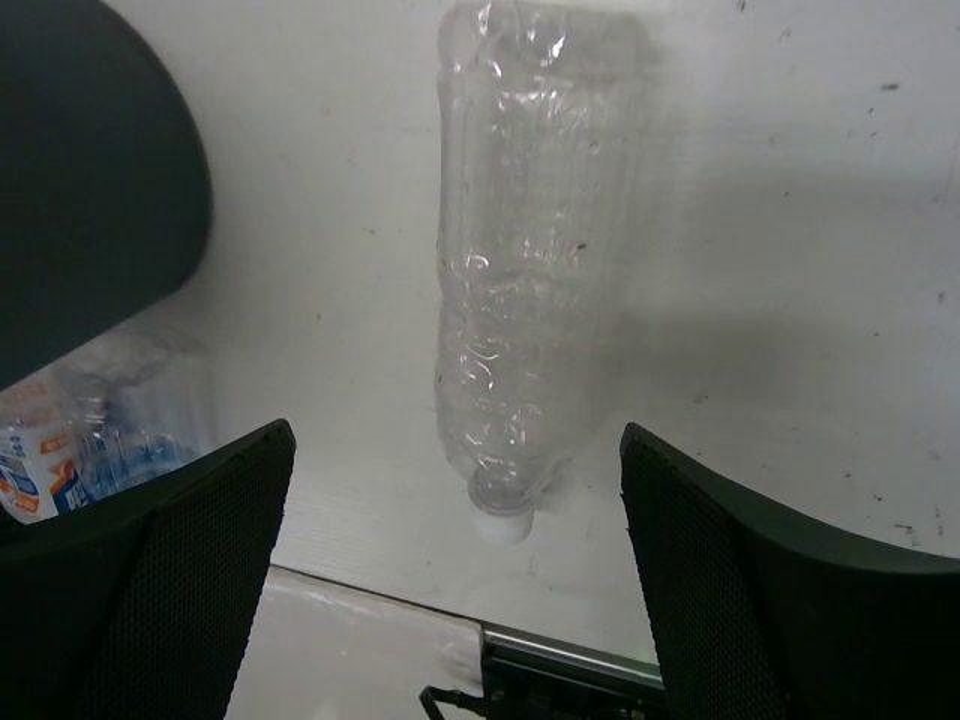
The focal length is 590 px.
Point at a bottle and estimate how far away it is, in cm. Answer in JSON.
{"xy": [537, 83], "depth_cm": 21.2}
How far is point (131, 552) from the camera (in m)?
0.082
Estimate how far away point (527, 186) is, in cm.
23.2
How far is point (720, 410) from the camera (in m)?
0.248
